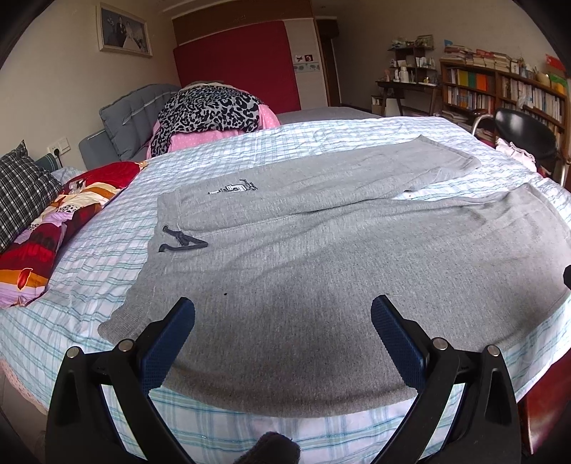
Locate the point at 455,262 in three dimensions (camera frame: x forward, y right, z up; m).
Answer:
(0.166, 0.170, -0.027)

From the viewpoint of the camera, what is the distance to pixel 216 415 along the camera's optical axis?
11.7 centimetres

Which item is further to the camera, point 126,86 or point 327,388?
point 126,86

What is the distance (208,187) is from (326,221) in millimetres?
262

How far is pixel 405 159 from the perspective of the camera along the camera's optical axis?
1.371 feet

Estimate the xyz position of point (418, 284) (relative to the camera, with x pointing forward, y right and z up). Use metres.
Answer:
(0.162, 0.119, -0.043)

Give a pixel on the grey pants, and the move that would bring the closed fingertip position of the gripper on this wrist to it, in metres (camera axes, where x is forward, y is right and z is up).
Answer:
(285, 257), offset (0.090, 0.003, 0.012)

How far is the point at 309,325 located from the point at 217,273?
104 mm

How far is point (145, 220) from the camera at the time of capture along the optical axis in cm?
36.8

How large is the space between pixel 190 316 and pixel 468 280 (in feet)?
0.74

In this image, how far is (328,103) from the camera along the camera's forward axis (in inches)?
137.39

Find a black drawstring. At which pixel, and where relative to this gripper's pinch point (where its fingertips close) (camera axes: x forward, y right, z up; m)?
[182, 242], offset (0.133, -0.130, 0.025)

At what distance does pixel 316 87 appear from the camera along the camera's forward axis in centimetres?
323.6

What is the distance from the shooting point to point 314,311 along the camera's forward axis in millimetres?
164

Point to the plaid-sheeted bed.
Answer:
[107,250]

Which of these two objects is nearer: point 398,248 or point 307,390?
point 307,390

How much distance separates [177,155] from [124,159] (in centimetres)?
81.8

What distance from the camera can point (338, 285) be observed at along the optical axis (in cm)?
18.1

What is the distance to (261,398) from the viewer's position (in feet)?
0.38
